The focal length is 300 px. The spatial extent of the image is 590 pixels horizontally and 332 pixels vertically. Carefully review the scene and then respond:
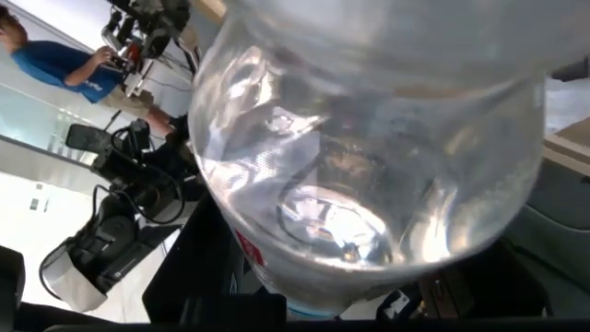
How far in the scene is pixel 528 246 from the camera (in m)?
0.94

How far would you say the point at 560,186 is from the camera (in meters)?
0.95

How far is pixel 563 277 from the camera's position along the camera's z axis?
0.86 meters

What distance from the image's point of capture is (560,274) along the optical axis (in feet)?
2.84

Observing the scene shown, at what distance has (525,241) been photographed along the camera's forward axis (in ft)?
3.13

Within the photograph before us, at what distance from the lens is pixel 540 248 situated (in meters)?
0.92

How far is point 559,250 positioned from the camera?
89.0 cm

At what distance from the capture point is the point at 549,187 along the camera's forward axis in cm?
96.9

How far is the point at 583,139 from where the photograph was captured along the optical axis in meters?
0.40

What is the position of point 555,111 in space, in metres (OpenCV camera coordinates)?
(0.343, -0.069, 0.384)

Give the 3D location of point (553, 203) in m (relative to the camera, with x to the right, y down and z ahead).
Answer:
(0.838, 0.125, 0.945)
